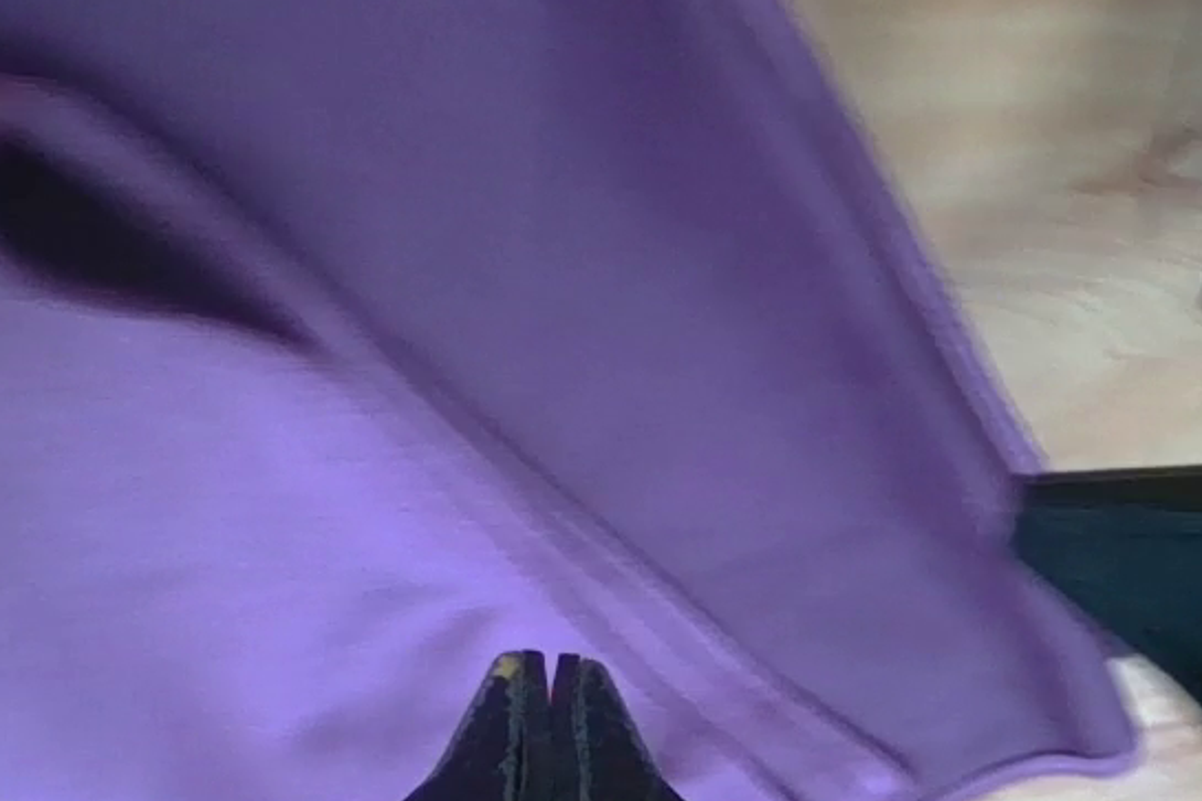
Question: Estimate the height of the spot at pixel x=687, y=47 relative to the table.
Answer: Approx. 0.0 cm.

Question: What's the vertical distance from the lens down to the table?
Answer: Approx. 16.9 cm.

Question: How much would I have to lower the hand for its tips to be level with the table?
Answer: Approx. 6.7 cm.

